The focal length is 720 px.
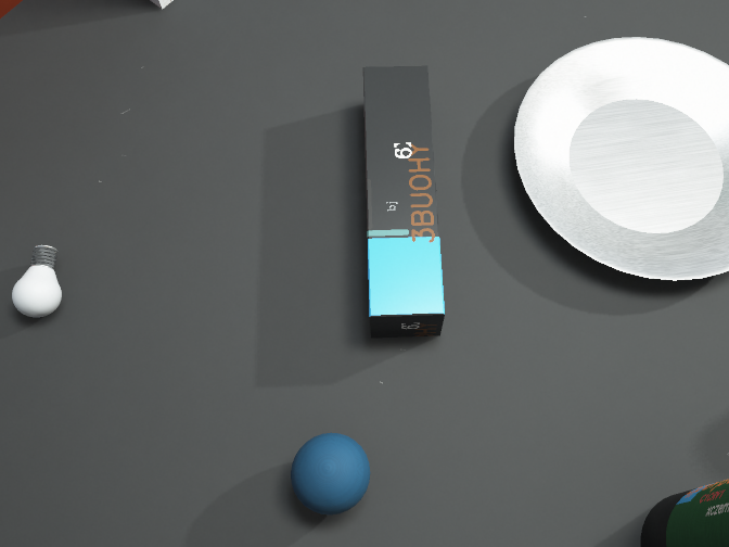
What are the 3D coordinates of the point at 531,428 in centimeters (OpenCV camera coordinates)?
(9.8, 9.1, 42.1)

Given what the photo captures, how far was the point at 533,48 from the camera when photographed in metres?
0.526

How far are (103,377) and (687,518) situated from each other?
1.084 ft

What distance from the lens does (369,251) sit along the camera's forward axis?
16.64 inches

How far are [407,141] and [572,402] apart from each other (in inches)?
7.41

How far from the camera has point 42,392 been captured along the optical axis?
1.439ft

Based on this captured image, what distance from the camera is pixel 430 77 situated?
0.519m

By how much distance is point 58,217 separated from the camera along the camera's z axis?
48.3cm

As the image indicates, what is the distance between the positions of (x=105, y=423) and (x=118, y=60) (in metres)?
0.261

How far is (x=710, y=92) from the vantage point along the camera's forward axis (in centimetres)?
49.3

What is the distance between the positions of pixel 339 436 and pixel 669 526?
6.90 inches

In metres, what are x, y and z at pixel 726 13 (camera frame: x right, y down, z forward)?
(0.275, -0.198, 0.535)

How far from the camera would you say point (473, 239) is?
0.469m

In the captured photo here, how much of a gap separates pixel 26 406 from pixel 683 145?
17.77 inches

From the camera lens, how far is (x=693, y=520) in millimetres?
328

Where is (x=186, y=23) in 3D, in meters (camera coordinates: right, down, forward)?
(-0.131, -0.184, 0.542)

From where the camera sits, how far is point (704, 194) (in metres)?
0.472
